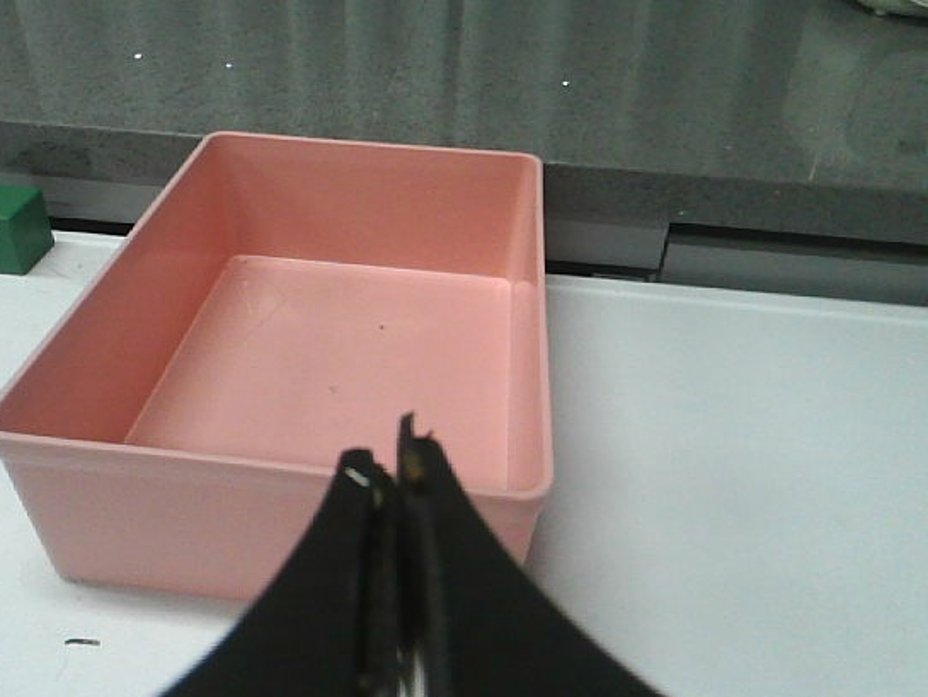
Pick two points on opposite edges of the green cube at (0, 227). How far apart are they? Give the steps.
Actual size: about 6.6 cm
Edges: (0, 184), (0, 271)
Size in the image = 271 - 184 = 87 px
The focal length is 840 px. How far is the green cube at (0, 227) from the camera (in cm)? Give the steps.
Distance = focal length * actual size / size in the image = 840 * 6.6 / 87 = 63.7 cm
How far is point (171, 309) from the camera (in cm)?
53.5
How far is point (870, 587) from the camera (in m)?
0.41
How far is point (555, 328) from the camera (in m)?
0.58
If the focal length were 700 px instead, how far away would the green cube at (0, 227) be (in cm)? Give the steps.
Distance = focal length * actual size / size in the image = 700 * 6.6 / 87 = 53.1 cm
